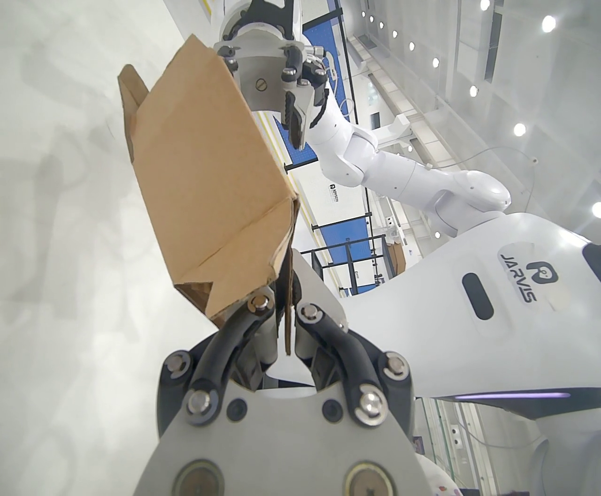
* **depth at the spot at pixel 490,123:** 354.5 centimeters
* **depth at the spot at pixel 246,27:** 16.8 centimeters
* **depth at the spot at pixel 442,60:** 408.1 centimeters
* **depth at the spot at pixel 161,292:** 28.7 centimeters
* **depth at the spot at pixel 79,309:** 19.2 centimeters
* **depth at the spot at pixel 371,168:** 48.3 centimeters
